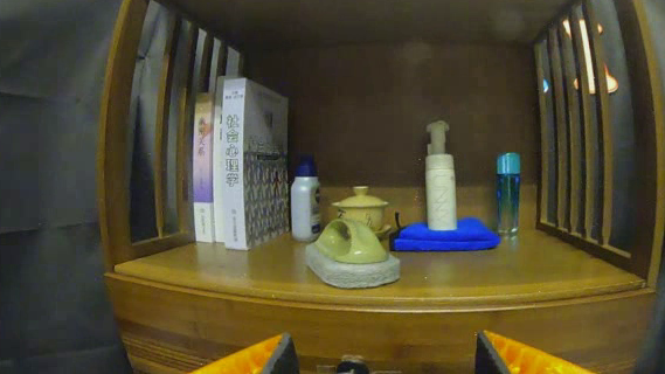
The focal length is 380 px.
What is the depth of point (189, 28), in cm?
46.3
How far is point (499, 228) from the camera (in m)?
0.551
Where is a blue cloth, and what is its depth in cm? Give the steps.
Position in the image: (471, 239)
Edges: (399, 234), (496, 234)
Size in the image = 496 - 399 = 97 px
True size ≈ 12.6 cm
Depth = focal length × true size / size in the image = 380 × 12.6 / 97 = 49.4 cm
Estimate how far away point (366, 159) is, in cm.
64.7
